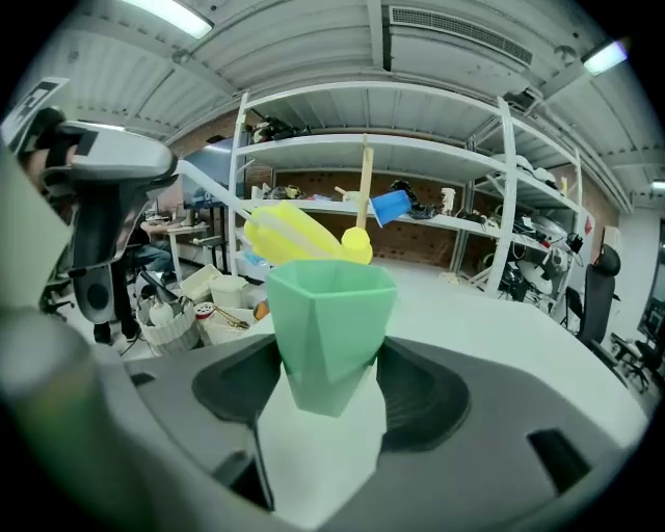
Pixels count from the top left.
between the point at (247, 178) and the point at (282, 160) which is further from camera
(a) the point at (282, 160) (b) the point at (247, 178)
b
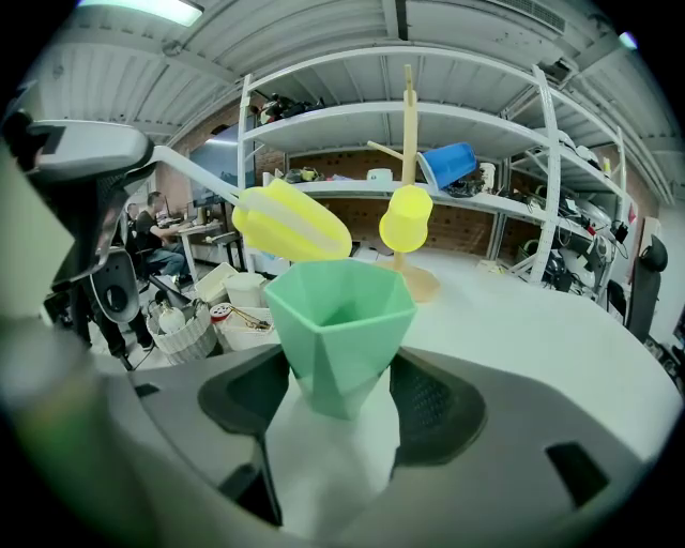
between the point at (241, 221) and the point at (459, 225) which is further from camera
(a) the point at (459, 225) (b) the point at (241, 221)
a
